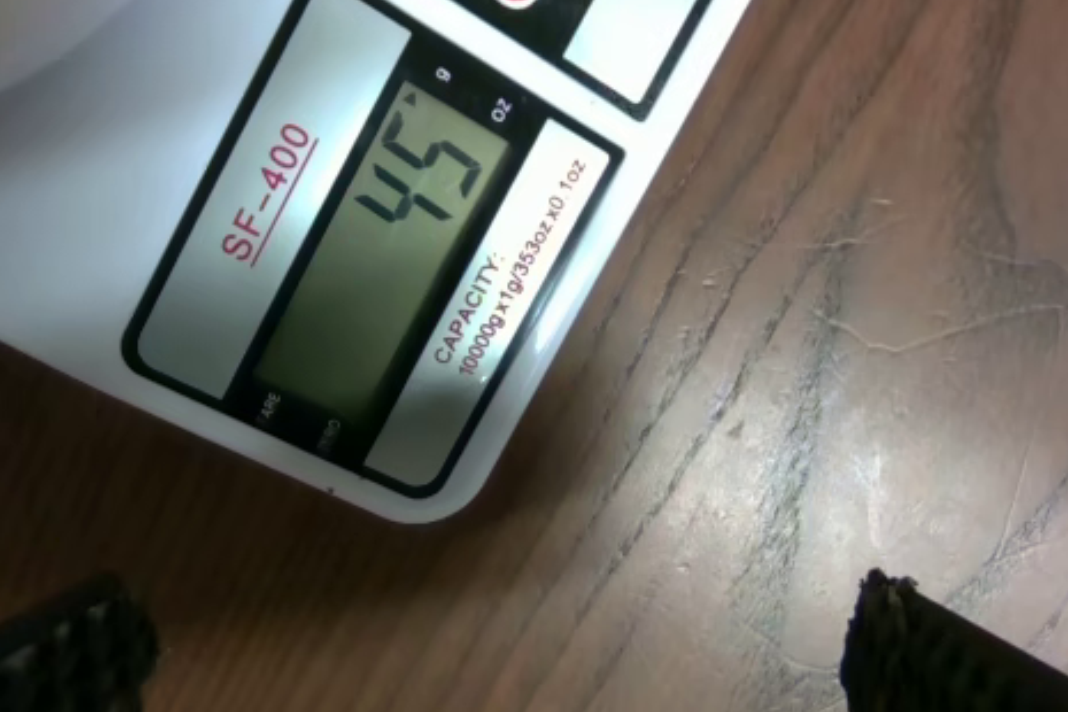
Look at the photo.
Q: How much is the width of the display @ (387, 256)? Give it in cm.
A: The display @ (387, 256): about 2.1 cm.
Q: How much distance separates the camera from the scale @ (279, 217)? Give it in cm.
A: 11.6 cm or so.
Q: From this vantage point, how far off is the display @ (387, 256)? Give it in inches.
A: Its depth is about 4.7 in.
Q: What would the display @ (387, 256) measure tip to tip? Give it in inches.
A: My estimate is 2.1 in.
